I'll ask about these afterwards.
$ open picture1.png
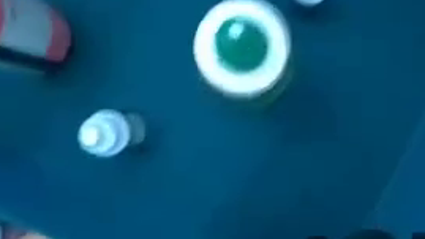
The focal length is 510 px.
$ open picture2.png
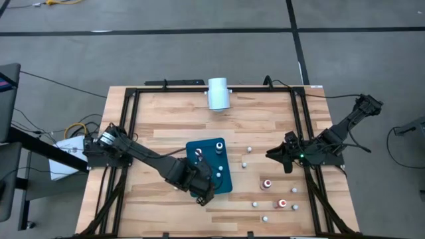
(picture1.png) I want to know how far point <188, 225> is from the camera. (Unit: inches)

10.0

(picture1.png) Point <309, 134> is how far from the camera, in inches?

9.7

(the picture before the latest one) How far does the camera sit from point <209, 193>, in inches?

10.0

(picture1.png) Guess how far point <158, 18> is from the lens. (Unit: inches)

10.2

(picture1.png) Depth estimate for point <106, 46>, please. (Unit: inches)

10.3

